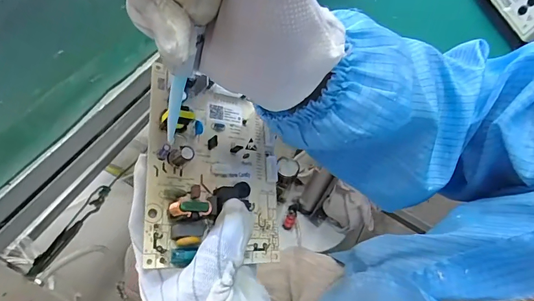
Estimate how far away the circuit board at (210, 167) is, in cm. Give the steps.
Opposite edges: (159, 62), (158, 268)
True size ≈ 14.4 cm
Size in the image = sqrt((159 - 158)^2 + (268 - 62)^2) = 206 px
Focal length ≈ 360 px
Depth = focal length * true size / size in the image = 360 * 14.4 / 206 = 25.2 cm
